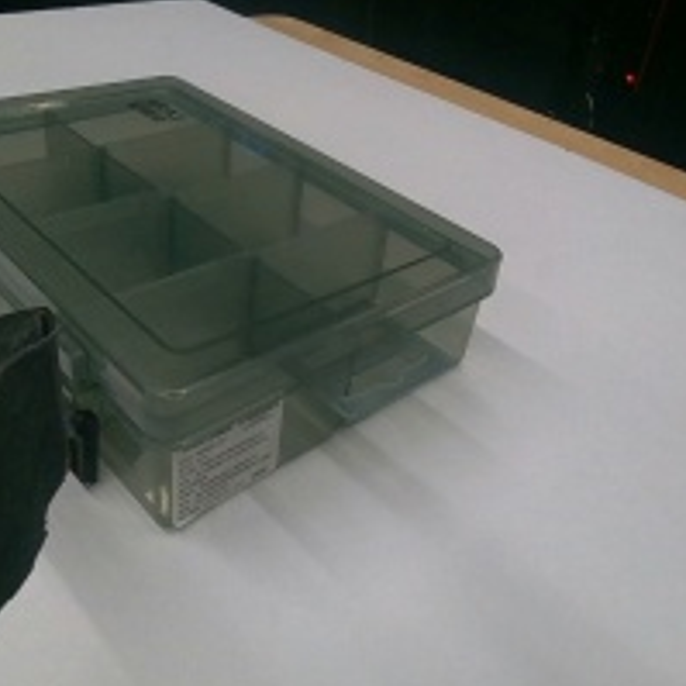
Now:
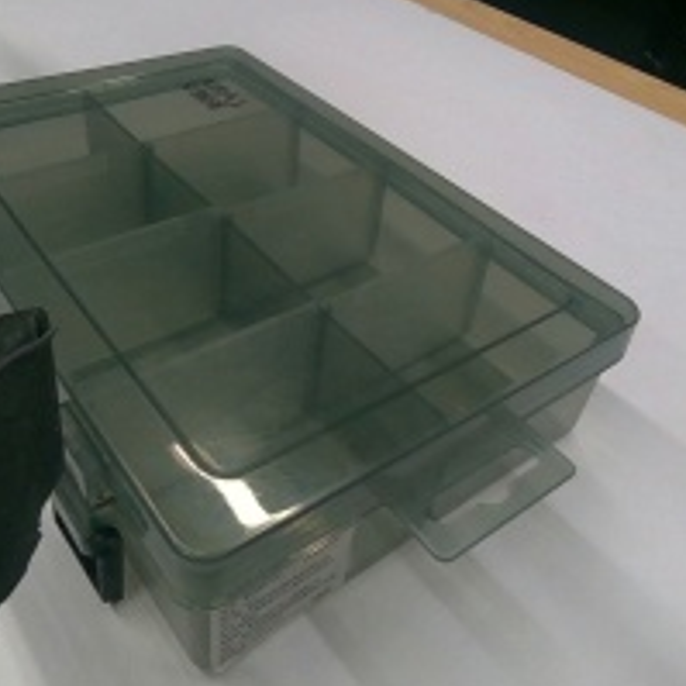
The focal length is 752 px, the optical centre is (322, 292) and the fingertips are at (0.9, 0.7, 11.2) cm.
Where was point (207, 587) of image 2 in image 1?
[168, 429]
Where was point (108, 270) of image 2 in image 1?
[81, 232]
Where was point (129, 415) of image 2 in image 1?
[106, 318]
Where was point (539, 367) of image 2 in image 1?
[422, 292]
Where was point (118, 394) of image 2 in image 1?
[98, 307]
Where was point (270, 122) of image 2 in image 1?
[205, 131]
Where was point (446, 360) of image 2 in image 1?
[349, 284]
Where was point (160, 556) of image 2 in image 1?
[130, 406]
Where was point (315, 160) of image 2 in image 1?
[244, 158]
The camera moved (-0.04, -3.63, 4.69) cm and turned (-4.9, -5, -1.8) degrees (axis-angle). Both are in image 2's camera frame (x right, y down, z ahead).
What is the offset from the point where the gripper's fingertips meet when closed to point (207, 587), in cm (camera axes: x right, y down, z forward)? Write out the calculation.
Match in image 1: (168, 429)
Lens distortion: small
Corrected for the turn = (168, 429) rotated by (4.9, 5, 1.8) degrees = (234, 358)
Parallax in y = 358 − 587 = -229 px
Pixels from centre = 358 − 292 = 66 px
Depth = (focal length × move down − pixels from centre × move ahead) / parallax = (752 × (-3.63) − 66 × 4.69) / (-229) = (-2729.76 − 309.54) / (-229) = -3039.3 / (-229) = 13.3 cm
Right of the camera = (x − centre x) × depth / focal length = (207 − 322) × 13.3 / 752 = -2.0 cm
Down from the camera = (y − centre y) × depth / focal length = (587 − 292) × 13.3 / 752 = 5.2 cm
From the fingertips = (right, down, depth) − fingertips = (-2.0, 5.2, 13.3) − (0.9, 0.7, 11.2) = (-2.9, 4.5, 2.1) cm
Would the fingertips close on that exact spot? no
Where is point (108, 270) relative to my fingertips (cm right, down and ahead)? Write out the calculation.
Match in image 1: (81, 232)
Lens distortion: small
Corrected for the turn = (81, 232) rotated by (4.9, 5, 1.8) degrees = (152, 162)
Parallax in y = 162 − 270 = -108 px
Pixels from centre = 162 − 292 = -130 px
Depth = (focal length × move down − pixels from centre × move ahead) / parallax = (752 × (-3.63) − (-130) × 4.69) / (-108) = (-2729.76 − (-609.7)) / (-108) = -2120.06 / (-108) = 19.6 cm
Right of the camera = (x − centre x) × depth / focal length = (108 − 322) × 19.6 / 752 = -5.6 cm
Down from the camera = (y − centre y) × depth / focal length = (270 − 292) × 19.6 / 752 = -0.6 cm
From the fingertips = (right, down, depth) − fingertips = (-5.6, -0.6, 19.6) − (0.9, 0.7, 11.2) = (-6.5, -1.3, 8.4) cm
Would the fingertips close on that exact spot? no
